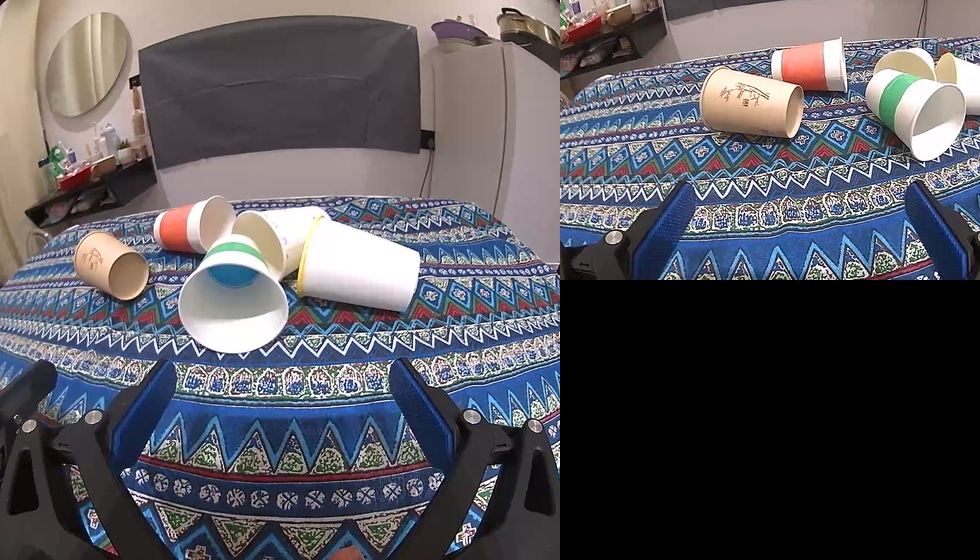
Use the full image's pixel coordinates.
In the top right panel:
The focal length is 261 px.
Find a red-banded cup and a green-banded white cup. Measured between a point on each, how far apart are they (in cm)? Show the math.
Red-banded cup: at (810, 65), depth ~ 30.6 cm
Green-banded white cup: at (918, 112), depth ~ 19.2 cm
Gap in the image plane ~ 9.8 cm
Depth gap = 30.6 - 19.2 = 11.4 cm
Distance = sqrt(gap in the image plane**2 + depth gap**2) = sqrt(9.8**2 + 11.4**2) = 15.0 cm
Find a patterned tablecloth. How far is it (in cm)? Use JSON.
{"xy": [758, 215], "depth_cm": 18.5}
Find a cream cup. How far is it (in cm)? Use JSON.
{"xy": [905, 63], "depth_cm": 27.3}
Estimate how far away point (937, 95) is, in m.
0.223
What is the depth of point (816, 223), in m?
0.177
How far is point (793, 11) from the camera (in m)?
1.055
